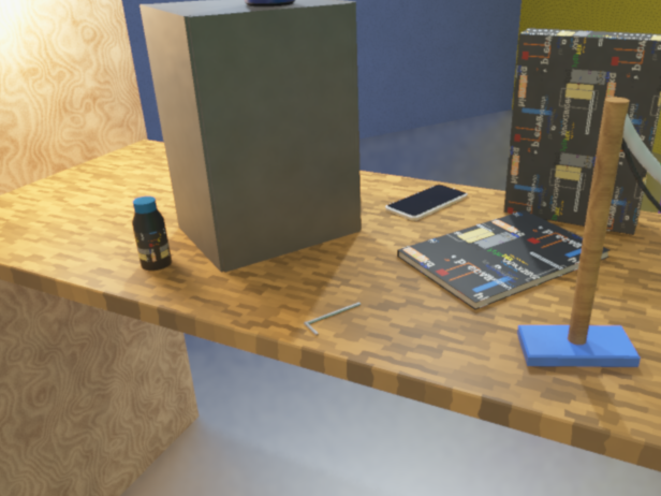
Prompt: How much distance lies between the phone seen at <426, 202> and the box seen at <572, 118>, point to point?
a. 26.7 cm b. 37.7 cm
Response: a.

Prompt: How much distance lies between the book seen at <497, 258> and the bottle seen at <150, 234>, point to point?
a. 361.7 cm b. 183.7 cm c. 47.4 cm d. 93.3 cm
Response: c.

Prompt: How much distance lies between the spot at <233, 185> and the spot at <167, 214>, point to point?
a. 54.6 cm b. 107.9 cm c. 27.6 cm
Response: c.

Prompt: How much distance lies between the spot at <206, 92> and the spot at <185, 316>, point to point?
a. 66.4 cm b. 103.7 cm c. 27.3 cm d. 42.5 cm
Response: c.

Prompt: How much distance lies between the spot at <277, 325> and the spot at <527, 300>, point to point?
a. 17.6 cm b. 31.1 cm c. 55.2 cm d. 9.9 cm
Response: b.

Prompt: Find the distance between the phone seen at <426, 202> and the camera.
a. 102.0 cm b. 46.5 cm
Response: a.

